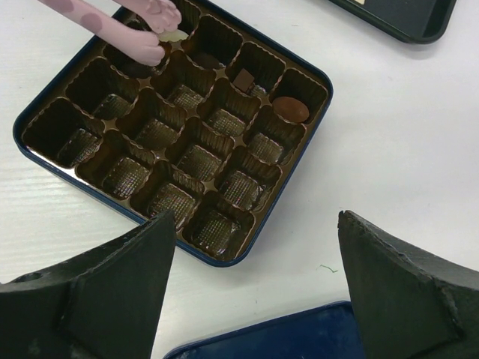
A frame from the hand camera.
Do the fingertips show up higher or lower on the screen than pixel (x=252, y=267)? higher
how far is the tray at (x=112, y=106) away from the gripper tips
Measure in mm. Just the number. 202
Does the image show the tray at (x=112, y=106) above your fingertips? yes
